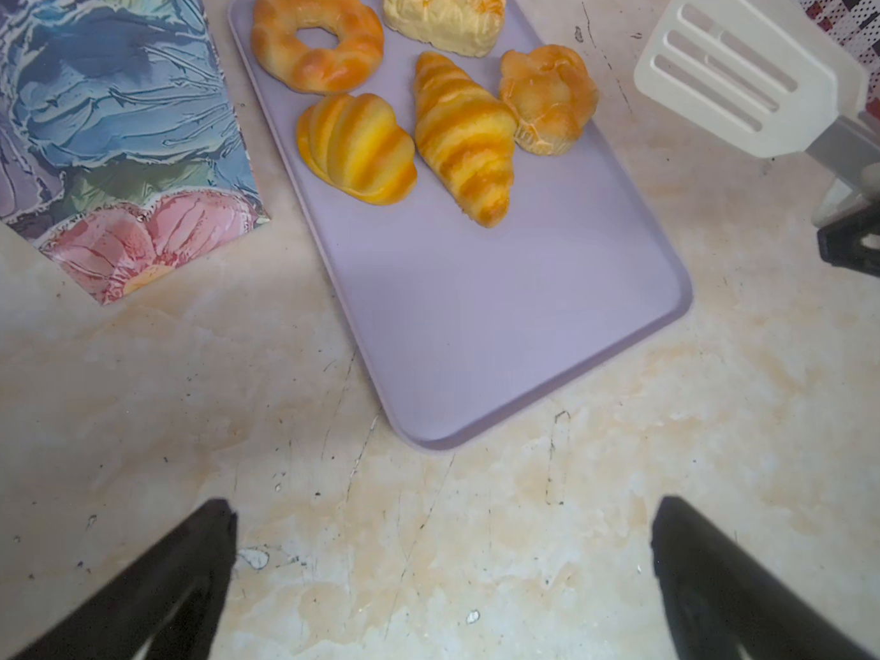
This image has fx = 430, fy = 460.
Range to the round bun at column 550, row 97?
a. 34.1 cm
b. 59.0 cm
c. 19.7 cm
a
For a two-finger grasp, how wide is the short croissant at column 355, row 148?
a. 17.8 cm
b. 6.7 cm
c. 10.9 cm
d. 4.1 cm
b
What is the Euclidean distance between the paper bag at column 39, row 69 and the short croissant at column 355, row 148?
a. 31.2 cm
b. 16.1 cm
b
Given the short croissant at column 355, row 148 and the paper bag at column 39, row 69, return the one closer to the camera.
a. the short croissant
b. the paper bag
b
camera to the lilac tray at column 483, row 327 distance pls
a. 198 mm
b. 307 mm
b
